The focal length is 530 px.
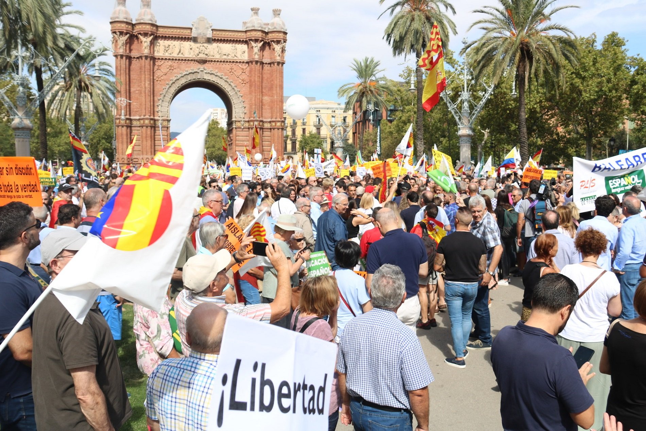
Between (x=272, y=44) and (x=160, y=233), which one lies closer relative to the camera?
(x=160, y=233)

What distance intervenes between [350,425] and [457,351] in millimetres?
1874

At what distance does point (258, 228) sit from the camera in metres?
4.66

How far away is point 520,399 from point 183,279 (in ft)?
7.20

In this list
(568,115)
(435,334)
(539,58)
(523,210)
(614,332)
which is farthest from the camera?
(568,115)

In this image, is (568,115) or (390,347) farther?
(568,115)

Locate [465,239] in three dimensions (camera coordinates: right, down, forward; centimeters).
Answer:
(171, 28, 640)

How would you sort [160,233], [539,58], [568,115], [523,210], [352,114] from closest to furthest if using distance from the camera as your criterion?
[160,233], [523,210], [539,58], [568,115], [352,114]

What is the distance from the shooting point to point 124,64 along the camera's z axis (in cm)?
4400

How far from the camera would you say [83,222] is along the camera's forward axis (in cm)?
666

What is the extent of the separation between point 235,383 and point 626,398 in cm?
244

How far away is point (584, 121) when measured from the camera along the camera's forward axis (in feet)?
133

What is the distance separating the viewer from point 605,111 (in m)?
38.9

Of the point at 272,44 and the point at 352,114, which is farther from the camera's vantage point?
the point at 352,114

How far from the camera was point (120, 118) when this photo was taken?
45.0m

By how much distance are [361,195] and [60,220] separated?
20.6ft

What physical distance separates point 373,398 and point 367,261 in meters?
2.46

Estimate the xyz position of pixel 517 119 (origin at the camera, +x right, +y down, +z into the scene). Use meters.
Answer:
(15.33, -7.54, 42.00)

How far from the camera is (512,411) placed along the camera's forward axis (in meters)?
3.09

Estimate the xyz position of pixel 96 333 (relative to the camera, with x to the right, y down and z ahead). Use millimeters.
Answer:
(-1329, 692, 3123)

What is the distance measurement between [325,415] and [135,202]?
146cm

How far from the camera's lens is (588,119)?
40.0 m

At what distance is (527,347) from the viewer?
9.82 ft
